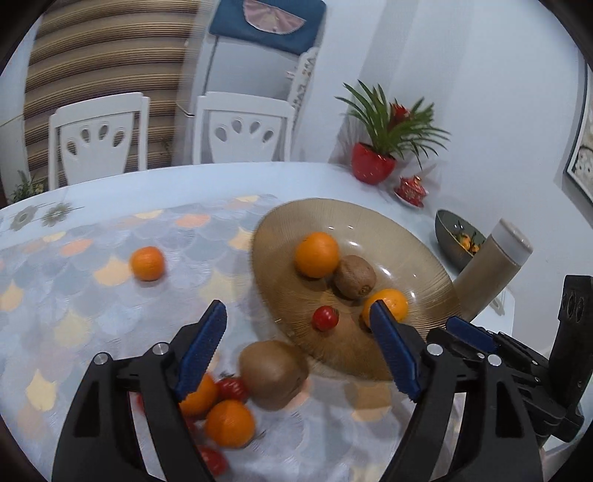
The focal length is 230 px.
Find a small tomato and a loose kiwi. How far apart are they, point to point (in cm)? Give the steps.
Small tomato: pixel (325, 318), depth ≈ 23.4 cm
Loose kiwi: pixel (272, 375), depth ≈ 15.0 cm
Offset in the image plane ≈ 5.2 cm
Depth offset = 23.4 - 15.0 = 8.4 cm
Distance = √(offset in the image plane² + depth offset²) = √(5.2² + 8.4²) = 9.9 cm
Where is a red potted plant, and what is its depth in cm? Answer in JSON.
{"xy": [373, 163], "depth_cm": 66.1}
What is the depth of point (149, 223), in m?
0.294
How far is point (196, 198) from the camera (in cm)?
39.6
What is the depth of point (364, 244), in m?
0.350
